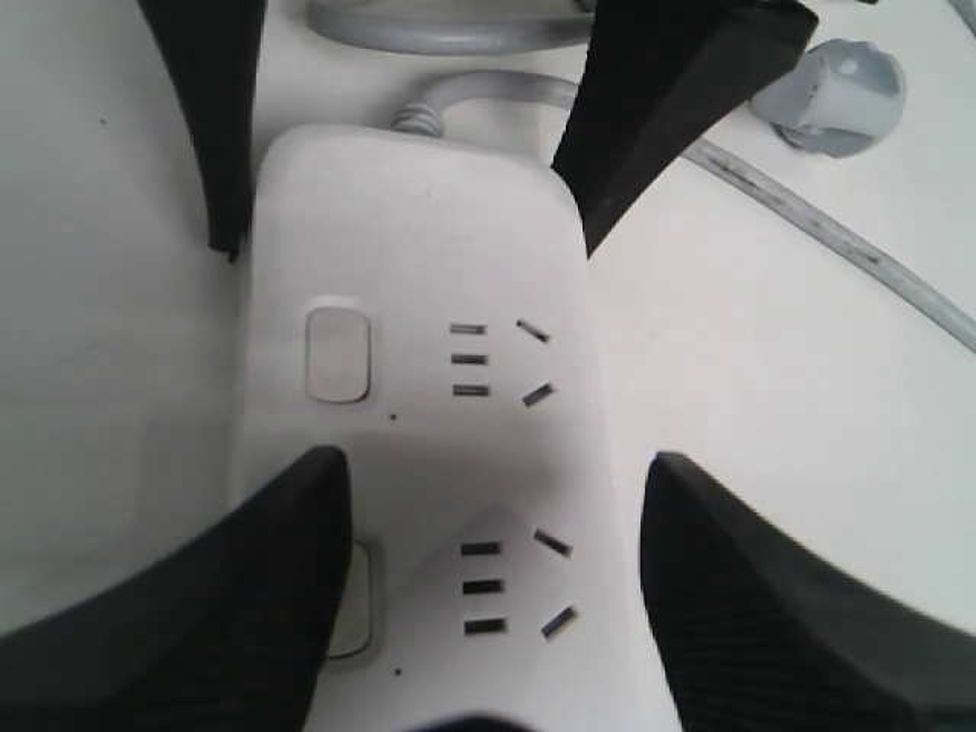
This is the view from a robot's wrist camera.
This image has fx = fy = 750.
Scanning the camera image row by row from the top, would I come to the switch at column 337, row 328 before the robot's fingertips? Yes.
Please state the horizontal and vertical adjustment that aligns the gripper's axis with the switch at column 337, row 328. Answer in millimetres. Shift 30 mm left and 24 mm up.
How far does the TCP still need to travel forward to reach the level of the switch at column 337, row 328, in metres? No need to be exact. About 0.03 m, forward only.
